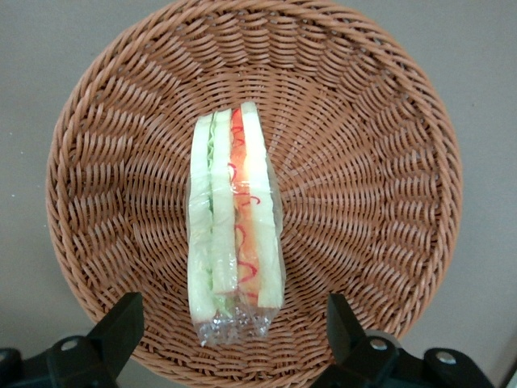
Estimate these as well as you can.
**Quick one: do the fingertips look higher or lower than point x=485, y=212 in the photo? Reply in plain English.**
The fingertips are lower in the photo.

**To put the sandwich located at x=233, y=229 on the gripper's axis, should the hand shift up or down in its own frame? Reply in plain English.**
To aim directly at the sandwich located at x=233, y=229, the end effector must shift, in its own frame, up.

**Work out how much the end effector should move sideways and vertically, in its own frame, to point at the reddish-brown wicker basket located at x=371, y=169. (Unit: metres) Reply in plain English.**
Aligning the claw with the reddish-brown wicker basket located at x=371, y=169 in the gripper's own frame takes 0.104 m right and 0.060 m up.

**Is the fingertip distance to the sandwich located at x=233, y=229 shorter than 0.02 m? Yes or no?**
No.

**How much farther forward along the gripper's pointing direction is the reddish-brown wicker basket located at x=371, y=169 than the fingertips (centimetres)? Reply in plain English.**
The forward distance from the fingertips along the gripper's axis to the reddish-brown wicker basket located at x=371, y=169 is 10.3 cm.

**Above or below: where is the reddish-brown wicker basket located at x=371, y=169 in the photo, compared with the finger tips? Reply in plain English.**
The reddish-brown wicker basket located at x=371, y=169 appears above the finger tips in the photo.

